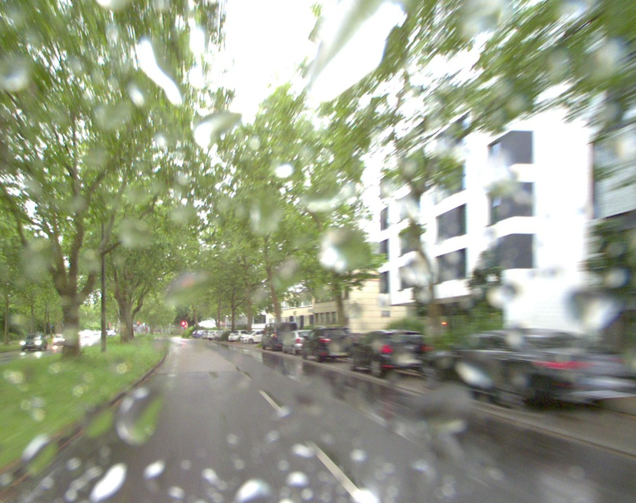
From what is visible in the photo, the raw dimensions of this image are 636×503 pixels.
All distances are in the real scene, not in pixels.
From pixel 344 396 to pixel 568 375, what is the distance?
4169 mm

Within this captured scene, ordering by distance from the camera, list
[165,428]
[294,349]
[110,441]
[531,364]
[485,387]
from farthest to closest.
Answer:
1. [294,349]
2. [485,387]
3. [531,364]
4. [165,428]
5. [110,441]

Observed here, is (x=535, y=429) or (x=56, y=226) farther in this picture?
(x=56, y=226)

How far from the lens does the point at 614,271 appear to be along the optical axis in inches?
818

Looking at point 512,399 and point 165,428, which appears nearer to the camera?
point 165,428

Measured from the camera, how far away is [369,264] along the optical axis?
2878 cm

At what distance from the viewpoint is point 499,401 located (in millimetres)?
10159

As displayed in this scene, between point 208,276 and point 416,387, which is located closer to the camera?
point 416,387

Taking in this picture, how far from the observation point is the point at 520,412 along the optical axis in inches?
351

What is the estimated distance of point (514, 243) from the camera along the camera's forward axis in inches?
1268

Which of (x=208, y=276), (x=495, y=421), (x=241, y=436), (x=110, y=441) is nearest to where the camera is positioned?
(x=110, y=441)

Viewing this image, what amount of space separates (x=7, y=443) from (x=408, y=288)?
42.1 m

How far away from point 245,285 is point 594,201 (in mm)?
38519

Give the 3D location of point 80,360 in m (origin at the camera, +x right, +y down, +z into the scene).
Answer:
(-9.39, 4.16, 17.39)

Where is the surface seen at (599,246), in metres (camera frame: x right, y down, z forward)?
(9.88, 0.05, 20.62)

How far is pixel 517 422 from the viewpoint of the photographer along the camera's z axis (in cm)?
822

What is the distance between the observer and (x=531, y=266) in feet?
105

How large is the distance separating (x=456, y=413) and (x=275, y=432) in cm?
350

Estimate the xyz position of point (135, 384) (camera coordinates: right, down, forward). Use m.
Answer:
(-5.27, 3.75, 12.96)

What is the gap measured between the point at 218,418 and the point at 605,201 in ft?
77.9

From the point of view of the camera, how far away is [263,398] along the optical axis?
10489 millimetres

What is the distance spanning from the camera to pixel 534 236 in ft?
106

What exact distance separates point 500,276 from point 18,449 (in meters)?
26.7
